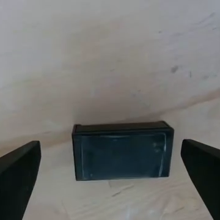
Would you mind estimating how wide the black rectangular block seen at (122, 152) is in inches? I'd estimate 1.4 inches.
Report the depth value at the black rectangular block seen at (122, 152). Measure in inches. 4.9 inches or so.
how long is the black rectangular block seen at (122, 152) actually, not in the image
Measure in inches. Estimated 2.5 inches.
